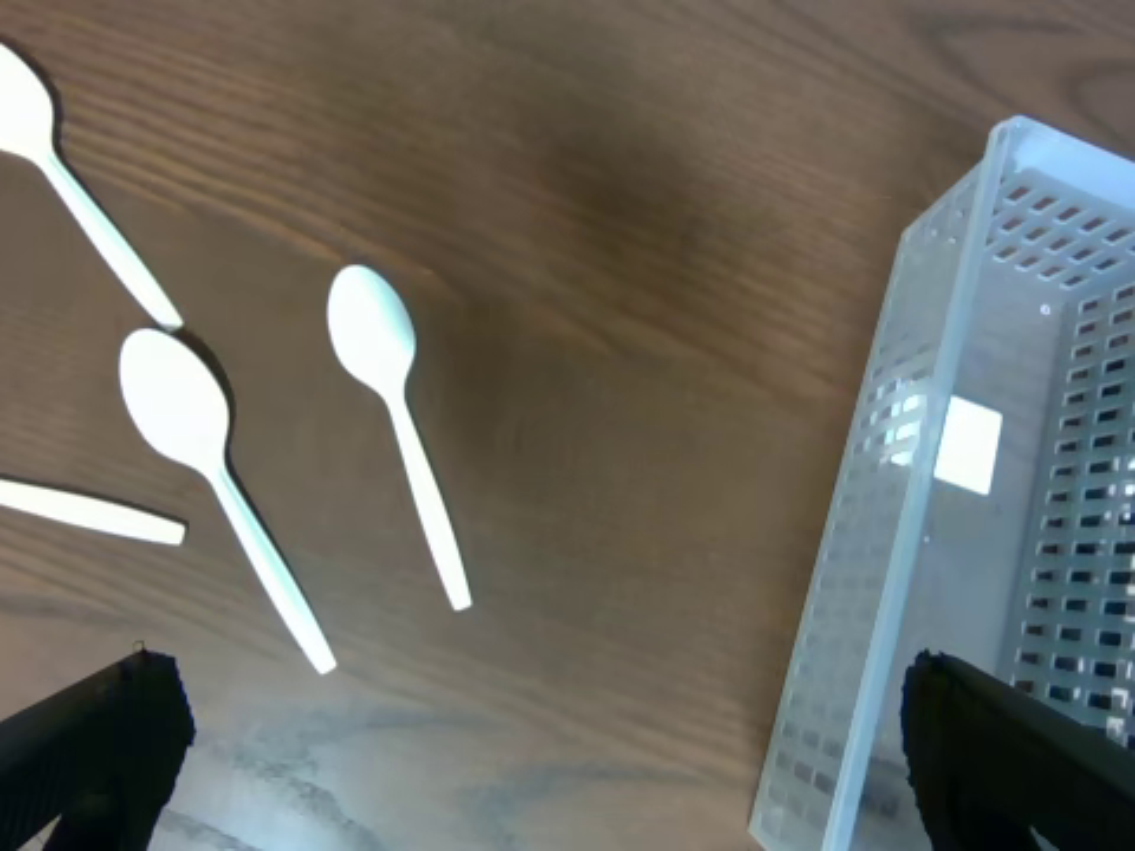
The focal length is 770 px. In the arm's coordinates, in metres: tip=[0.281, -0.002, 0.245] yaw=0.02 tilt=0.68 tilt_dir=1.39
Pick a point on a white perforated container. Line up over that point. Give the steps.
White perforated container: pixel (1020, 544)
Spot straight below the gripper: (442, 620)
Offset right in the image ≈ 0.290 m
Offset up in the image ≈ 0.036 m
Image right, in the arm's axes = (cos(yaw), sin(yaw)) = (cos(0.02), sin(0.02)) = (1.000, 0.020)
Image up, in the arm's axes = (-sin(yaw), cos(yaw)) = (-0.020, 1.000)
Move = offset right × image right + offset up × image up = 0.290 × (1.000, 0.020) + 0.036 × (-0.020, 1.000) = (0.289, 0.042) m
Goal = tip + move = (0.281, -0.002) + (0.289, 0.042) = (0.570, 0.040) m
Length of the move = √(0.289² + 0.042²) = 0.292 m
Already lined up (within 0.02 m)? 0.292 ≥ 0.02, so no
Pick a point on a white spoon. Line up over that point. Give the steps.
White spoon: pixel (370, 322)
Spot straight below the gripper: (442, 620)
Offset right in the image ≈ -0.037 m
Offset up in the image ≈ 0.135 m
Image right, in the arm's axes = (cos(yaw), sin(yaw)) = (cos(0.02), sin(0.02)) = (1.000, 0.020)
Image up, in the arm's axes = (-sin(yaw), cos(yaw)) = (-0.020, 1.000)
Move = offset right × image right + offset up × image up = -0.037 × (1.000, 0.020) + 0.135 × (-0.020, 1.000) = (-0.040, 0.134) m
Goal = tip + move = (0.281, -0.002) + (-0.040, 0.134) = (0.241, 0.132) m
Length of the move = √((-0.040)² + 0.134²) = 0.140 m
Already lined up (within 0.02 m)? 0.140 ≥ 0.02, so no
